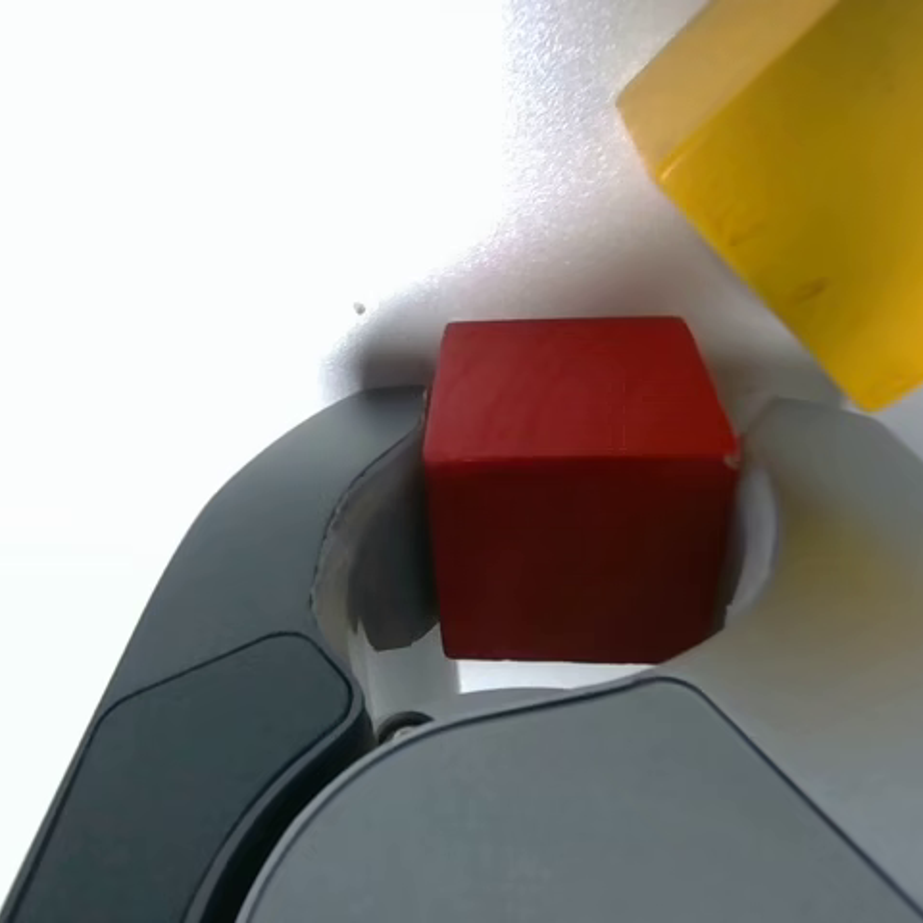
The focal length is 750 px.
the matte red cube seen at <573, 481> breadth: 0.040 meters
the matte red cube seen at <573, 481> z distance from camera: 0.096 meters
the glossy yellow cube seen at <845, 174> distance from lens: 0.071 meters
